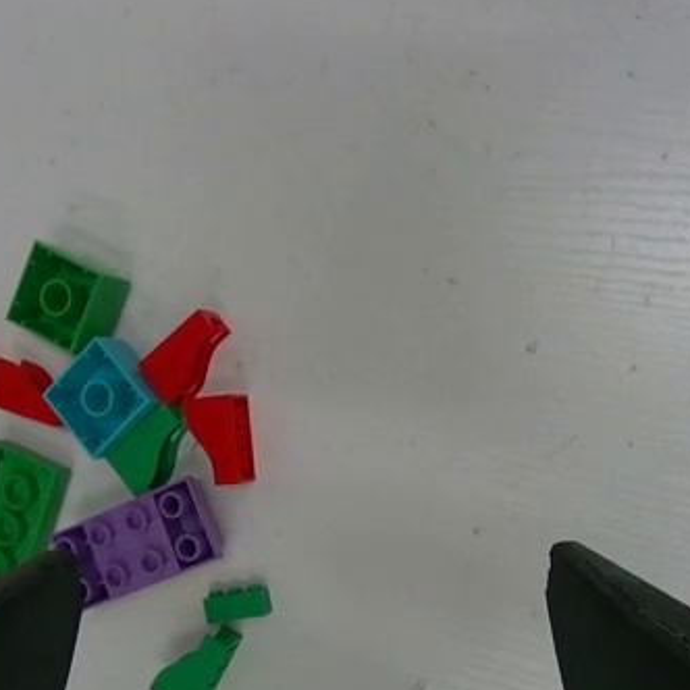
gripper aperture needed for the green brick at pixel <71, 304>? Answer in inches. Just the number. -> 1.4
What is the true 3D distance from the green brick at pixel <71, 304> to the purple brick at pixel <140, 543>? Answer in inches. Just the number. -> 3.5
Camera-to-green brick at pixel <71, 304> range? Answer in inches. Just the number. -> 11.6
